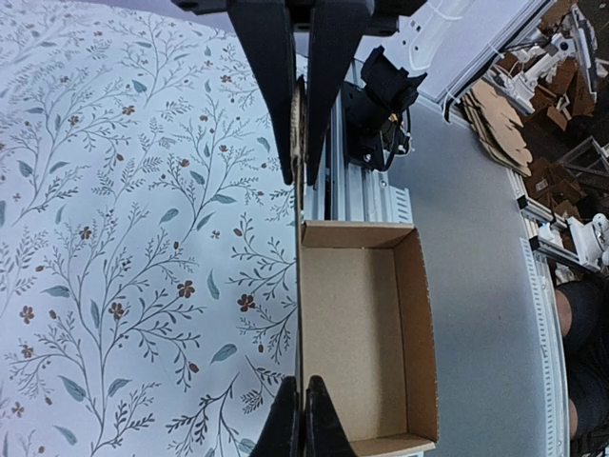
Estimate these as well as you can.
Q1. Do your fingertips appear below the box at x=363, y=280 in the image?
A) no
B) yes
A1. B

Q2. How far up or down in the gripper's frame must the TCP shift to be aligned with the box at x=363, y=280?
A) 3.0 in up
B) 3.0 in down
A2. B

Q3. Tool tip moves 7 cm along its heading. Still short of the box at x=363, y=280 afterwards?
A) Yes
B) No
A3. A

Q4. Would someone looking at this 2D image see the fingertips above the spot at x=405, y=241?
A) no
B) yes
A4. A

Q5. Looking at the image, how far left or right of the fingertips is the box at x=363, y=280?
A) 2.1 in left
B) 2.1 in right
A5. B

